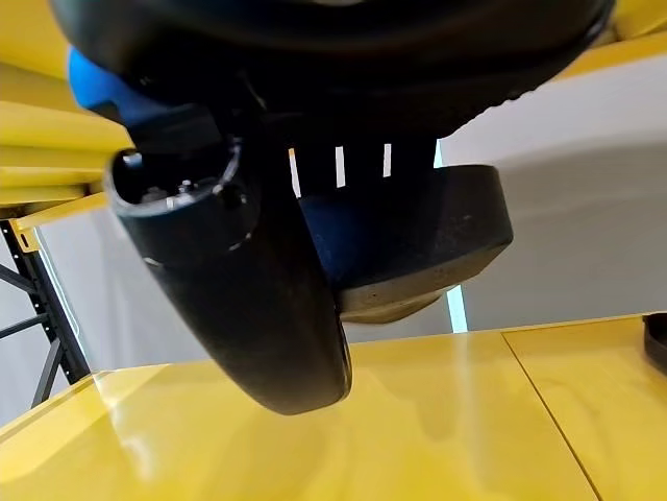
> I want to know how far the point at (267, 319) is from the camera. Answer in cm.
About 6.4 centimetres
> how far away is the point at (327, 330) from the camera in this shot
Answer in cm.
About 7.3 centimetres
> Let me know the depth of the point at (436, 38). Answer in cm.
About 4.9 centimetres
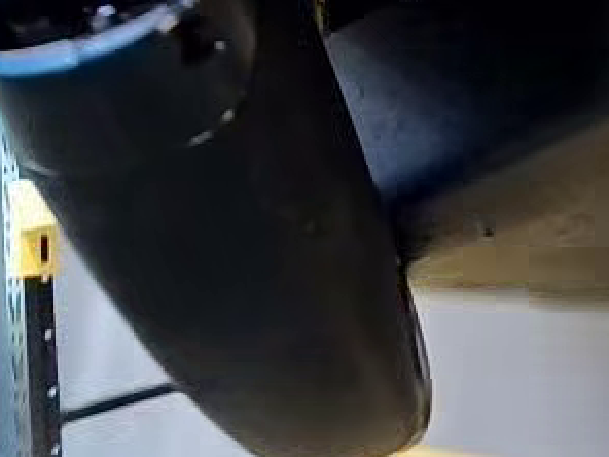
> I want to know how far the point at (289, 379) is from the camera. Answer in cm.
About 7.5 centimetres
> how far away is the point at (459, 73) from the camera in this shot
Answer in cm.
About 7.9 centimetres
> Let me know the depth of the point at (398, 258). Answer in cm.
About 7.4 centimetres
